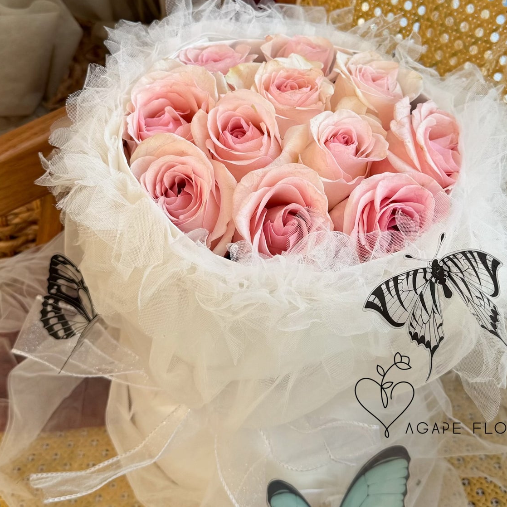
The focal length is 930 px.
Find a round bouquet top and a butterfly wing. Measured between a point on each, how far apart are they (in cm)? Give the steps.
Round bouquet top: at (296, 199), depth ≈ 50.8 cm
Butterfly wing: at (411, 306), depth ≈ 49.5 cm
Difference in the image plane ≈ 8.3 cm
Depth difference = 50.8 - 49.5 = 1.3 cm
Straight-line distance = √(difference in the image plane² + depth difference²) = √(8.3² + 1.3²) = 8.4 cm
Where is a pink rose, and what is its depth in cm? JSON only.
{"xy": [187, 187], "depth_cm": 51.6}
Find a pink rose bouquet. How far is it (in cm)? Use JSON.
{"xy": [291, 146], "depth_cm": 53.2}
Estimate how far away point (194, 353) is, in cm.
50.7
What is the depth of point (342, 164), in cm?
52.5
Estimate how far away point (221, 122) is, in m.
0.54
